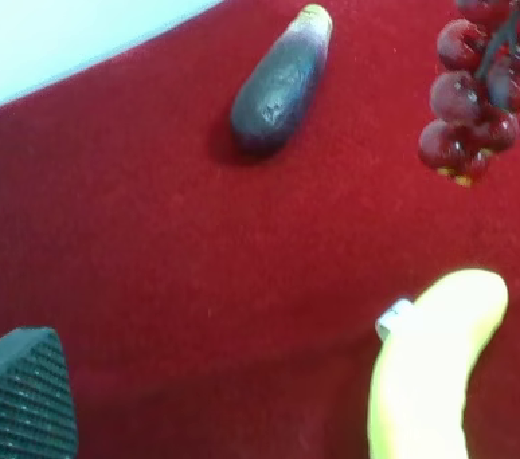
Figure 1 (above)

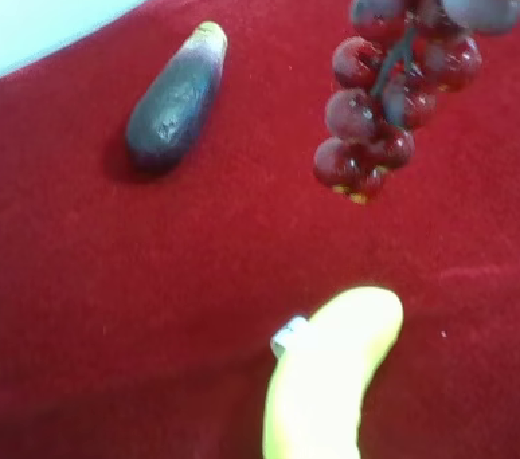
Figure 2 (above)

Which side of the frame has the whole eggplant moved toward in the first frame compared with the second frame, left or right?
Right.

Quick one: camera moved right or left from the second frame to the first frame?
Left.

